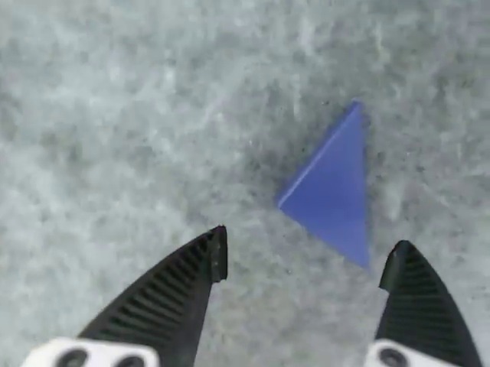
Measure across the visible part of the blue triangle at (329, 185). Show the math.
Actual size ≈ 3.0 cm
Endpoints: (285, 188), (364, 184)
Apparent size = √((364 - 285)² + (188 - 184)²) = 79 px
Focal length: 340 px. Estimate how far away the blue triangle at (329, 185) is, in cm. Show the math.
Distance from the camera = focal length · actual size / apparent size = 340 · 3.0 / 79 = 12.9 cm
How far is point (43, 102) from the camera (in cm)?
13.0
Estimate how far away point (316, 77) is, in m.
0.126
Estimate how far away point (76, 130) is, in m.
0.133
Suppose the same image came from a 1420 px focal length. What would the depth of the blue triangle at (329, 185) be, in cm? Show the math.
Distance from the camera = focal length · actual size / apparent size = 1420 · 3.0 / 79 = 53.9 cm
